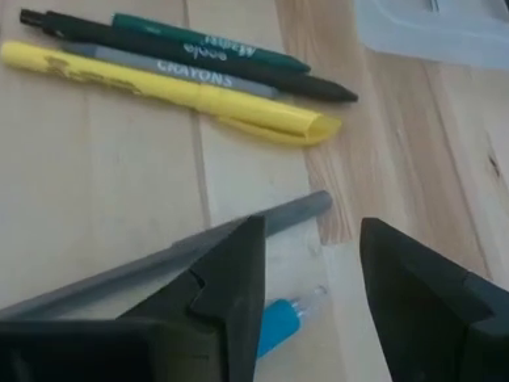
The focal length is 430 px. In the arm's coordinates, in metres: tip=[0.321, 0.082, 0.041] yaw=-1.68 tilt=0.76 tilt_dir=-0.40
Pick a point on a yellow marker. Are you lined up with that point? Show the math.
Yellow marker: pixel (282, 124)
Spot straight below the gripper: (259, 263)
Error right in the picture ≈ 0.007 m
Error up in the picture ≈ 0.057 m
Picture right, in the arm's axes = (cos(yaw), sin(yaw)) = (cos(-1.68), sin(-1.68)) = (-0.109, -0.994)
Picture up, in the arm's axes = (-sin(yaw), cos(yaw)) = (0.994, -0.109)
Move = error right × picture right + error up × picture up = 0.007 × (-0.109, -0.994) + 0.057 × (0.994, -0.109) = (0.056, -0.013) m
New position = tip + move = (0.321, 0.082) + (0.056, -0.013) = (0.377, 0.069) m
Distance to move = √(0.056² + (-0.013)²) = 0.057 m
Lined up (within 0.02 m)? 0.057 ≥ 0.02, so no
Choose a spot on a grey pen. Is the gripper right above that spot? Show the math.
Grey pen: pixel (93, 51)
Spot straight below the gripper: (259, 263)
Error right in the picture ≈ -0.071 m
Error up in the picture ≈ 0.080 m
Picture right, in the arm's axes = (cos(yaw), sin(yaw)) = (cos(-1.68), sin(-1.68)) = (-0.109, -0.994)
Picture up, in the arm's axes = (-sin(yaw), cos(yaw)) = (0.994, -0.109)
Move = error right × picture right + error up × picture up = -0.071 × (-0.109, -0.994) + 0.080 × (0.994, -0.109) = (0.087, 0.062) m
New position = tip + move = (0.321, 0.082) + (0.087, 0.062) = (0.408, 0.144) m
Distance to move = √(0.087² + 0.062²) = 0.107 m
Lined up (within 0.02 m)? 0.107 ≥ 0.02, so no
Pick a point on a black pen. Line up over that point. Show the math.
Black pen: pixel (64, 26)
Spot straight below the gripper: (259, 263)
Error right in the picture ≈ -0.083 m
Error up in the picture ≈ 0.088 m
Picture right, in the arm's axes = (cos(yaw), sin(yaw)) = (cos(-1.68), sin(-1.68)) = (-0.109, -0.994)
Picture up, in the arm's axes = (-sin(yaw), cos(yaw)) = (0.994, -0.109)
Move = error right × picture right + error up × picture up = -0.083 × (-0.109, -0.994) + 0.088 × (0.994, -0.109) = (0.097, 0.073) m
New position = tip + move = (0.321, 0.082) + (0.097, 0.073) = (0.418, 0.155) m
Distance to move = √(0.097² + 0.073²) = 0.121 m
Lined up to begin with (within 0.02 m)? 0.121 ≥ 0.02, so no
